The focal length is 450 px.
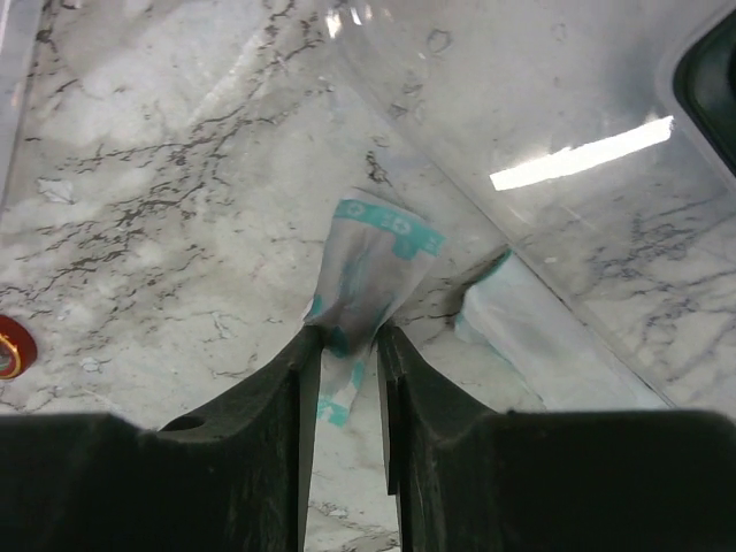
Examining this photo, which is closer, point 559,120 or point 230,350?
point 559,120

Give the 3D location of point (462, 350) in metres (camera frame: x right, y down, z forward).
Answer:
(0.031, 0.024, 0.152)

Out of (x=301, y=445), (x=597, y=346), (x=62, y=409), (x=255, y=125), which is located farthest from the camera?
(x=62, y=409)

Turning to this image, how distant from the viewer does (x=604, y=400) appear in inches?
6.12

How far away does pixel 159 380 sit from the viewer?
170 mm

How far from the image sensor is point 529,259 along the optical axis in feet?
0.44

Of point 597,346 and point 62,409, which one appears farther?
point 62,409

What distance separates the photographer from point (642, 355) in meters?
0.15

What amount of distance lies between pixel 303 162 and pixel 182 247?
0.162 feet

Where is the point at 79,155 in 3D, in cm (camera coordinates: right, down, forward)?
(-8.5, -3.6, 13.2)

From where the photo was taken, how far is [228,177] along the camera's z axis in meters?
0.13

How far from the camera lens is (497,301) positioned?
0.14 m

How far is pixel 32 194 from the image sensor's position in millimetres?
139

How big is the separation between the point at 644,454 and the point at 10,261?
0.18 meters

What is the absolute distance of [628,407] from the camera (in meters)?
0.15

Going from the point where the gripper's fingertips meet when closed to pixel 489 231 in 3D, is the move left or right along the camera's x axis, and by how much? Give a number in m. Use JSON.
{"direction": "right", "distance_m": 0.042}

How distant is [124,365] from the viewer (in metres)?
0.17

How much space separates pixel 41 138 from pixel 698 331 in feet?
0.68

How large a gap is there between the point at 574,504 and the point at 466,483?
0.01m

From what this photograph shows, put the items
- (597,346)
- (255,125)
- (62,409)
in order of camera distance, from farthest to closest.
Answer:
(62,409), (597,346), (255,125)

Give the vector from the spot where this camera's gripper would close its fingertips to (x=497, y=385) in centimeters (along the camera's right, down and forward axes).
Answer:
(5.1, 1.9, 0.9)

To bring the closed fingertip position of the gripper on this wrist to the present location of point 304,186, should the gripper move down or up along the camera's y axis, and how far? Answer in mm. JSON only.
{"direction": "up", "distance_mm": 44}

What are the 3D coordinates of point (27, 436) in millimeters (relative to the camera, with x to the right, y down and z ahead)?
(-25, 12, 33)

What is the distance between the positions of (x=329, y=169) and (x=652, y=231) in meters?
0.09

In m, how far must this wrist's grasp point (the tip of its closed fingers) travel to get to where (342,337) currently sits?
0.004

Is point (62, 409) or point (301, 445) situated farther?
point (62, 409)

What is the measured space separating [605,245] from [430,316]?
56mm
